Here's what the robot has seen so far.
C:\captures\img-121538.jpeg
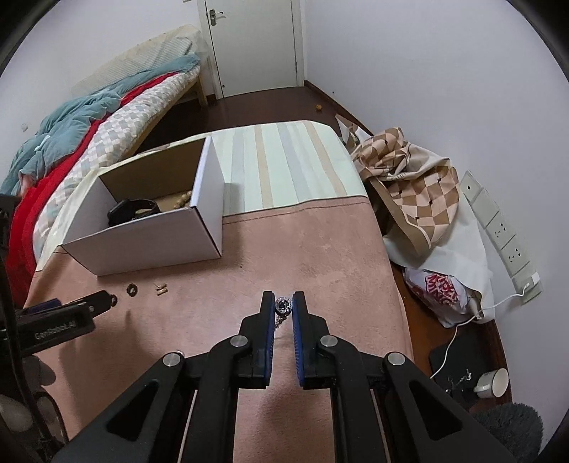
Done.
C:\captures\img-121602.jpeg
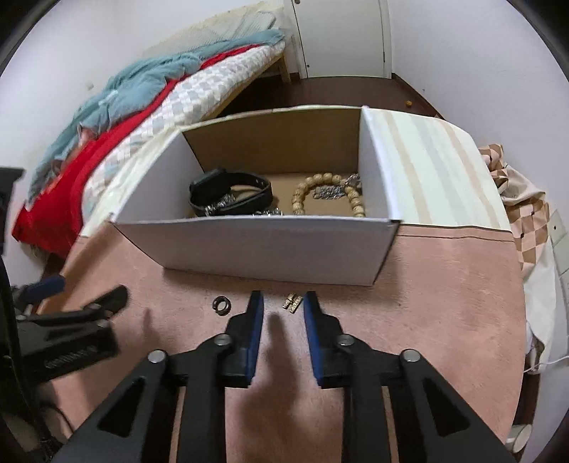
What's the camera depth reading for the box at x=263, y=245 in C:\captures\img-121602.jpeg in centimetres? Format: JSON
{"result_cm": 11.3}

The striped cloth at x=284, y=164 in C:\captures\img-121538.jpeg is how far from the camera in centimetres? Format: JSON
{"result_cm": 28.3}

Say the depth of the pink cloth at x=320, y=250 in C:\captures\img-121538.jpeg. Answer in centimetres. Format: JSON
{"result_cm": 20.2}

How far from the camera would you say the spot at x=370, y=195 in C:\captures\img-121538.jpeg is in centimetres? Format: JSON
{"result_cm": 60.9}

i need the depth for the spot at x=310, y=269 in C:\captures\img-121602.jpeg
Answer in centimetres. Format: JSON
{"result_cm": 12.9}

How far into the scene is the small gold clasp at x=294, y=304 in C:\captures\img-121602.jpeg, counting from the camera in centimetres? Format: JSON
{"result_cm": 14.2}

